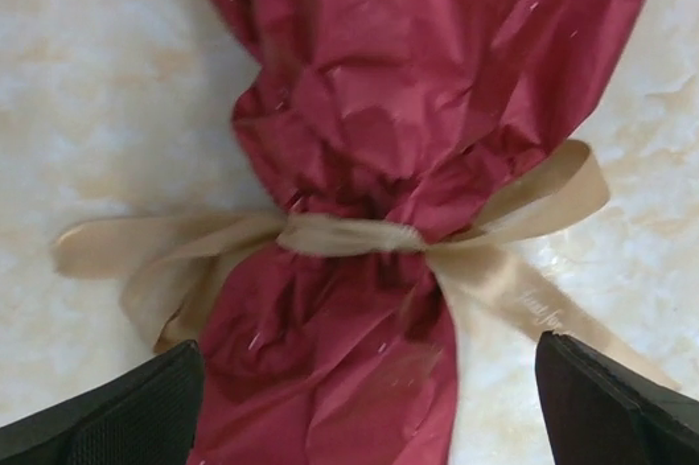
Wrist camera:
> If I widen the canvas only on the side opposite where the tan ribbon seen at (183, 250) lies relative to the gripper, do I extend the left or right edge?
right
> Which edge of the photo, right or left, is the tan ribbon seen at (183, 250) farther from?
right
